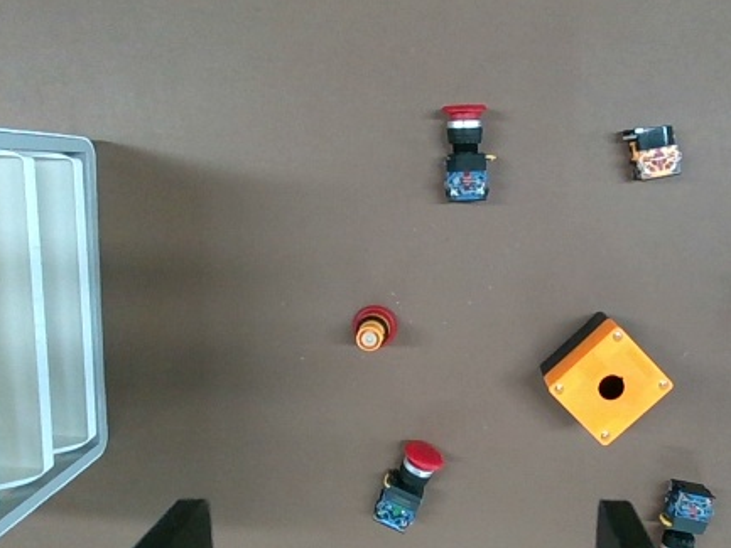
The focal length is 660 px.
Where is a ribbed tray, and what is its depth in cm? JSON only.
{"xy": [16, 361], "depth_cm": 48.7}
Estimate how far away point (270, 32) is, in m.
0.540
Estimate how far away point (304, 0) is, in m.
0.536
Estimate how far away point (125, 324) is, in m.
0.586
